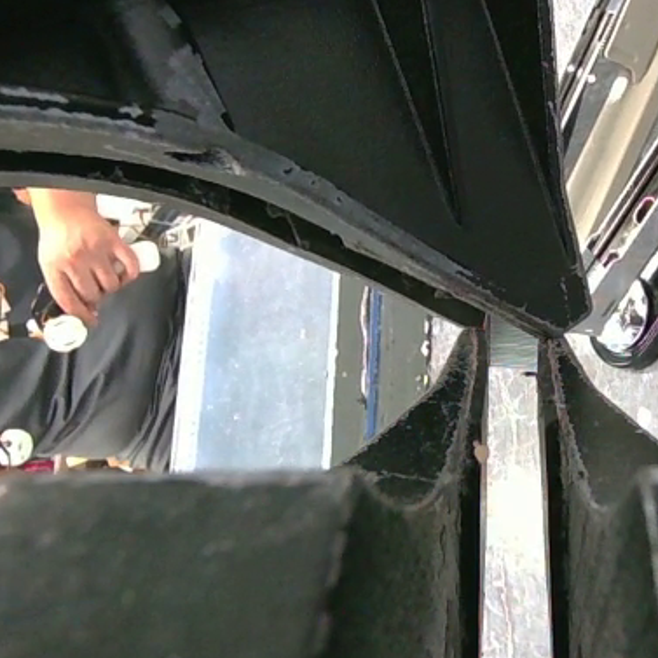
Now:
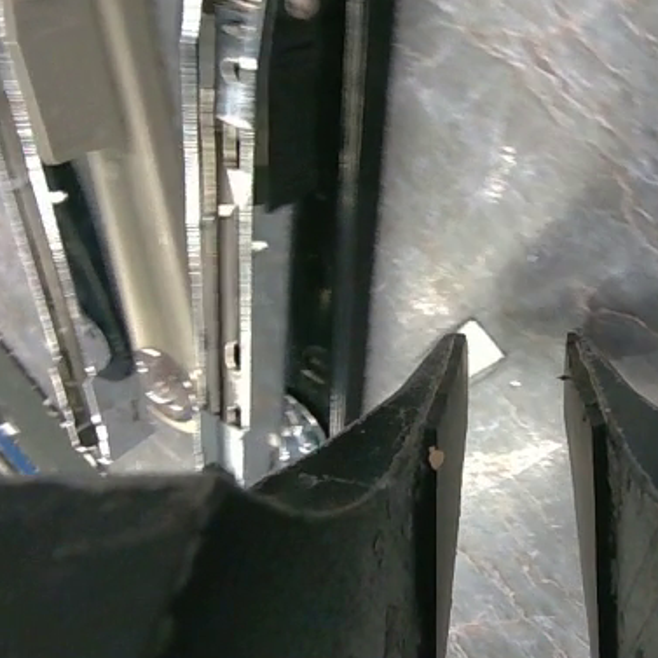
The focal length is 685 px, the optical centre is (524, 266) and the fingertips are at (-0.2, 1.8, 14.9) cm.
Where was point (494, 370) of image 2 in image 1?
out of view
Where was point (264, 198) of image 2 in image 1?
out of view
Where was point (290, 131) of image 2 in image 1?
out of view
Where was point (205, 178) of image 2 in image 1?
out of view
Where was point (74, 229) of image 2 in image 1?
[581, 111]
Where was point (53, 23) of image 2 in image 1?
out of view
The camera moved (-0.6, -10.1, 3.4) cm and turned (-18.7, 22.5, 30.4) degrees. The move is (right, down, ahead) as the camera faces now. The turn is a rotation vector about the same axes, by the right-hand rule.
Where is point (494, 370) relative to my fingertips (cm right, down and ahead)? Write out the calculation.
Match in image 1: out of view, so can't triangulate
Depth ~ 16.6 cm
Right of the camera = (x - centre x) * depth / focal length = (494 - 524) * 16.6 / 685 = -0.7 cm
Down from the camera = (y - centre y) * depth / focal length = (370 - 266) * 16.6 / 685 = 2.5 cm
Offset = (right, down, depth) - fingertips = (-0.7, 2.5, 16.6) - (-0.2, 1.8, 14.9) = (-0.5, 0.7, 1.7) cm
Between the fingers? maybe
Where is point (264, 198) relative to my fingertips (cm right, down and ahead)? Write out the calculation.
Match in image 1: out of view, so can't triangulate
Depth ~ 13.4 cm
Right of the camera = (x - centre x) * depth / focal length = (264 - 524) * 13.4 / 685 = -5.1 cm
Down from the camera = (y - centre y) * depth / focal length = (198 - 266) * 13.4 / 685 = -1.3 cm
Offset = (right, down, depth) - fingertips = (-5.1, -1.3, 13.4) - (-0.2, 1.8, 14.9) = (-4.9, -3.1, -1.5) cm
Between the fingers? no
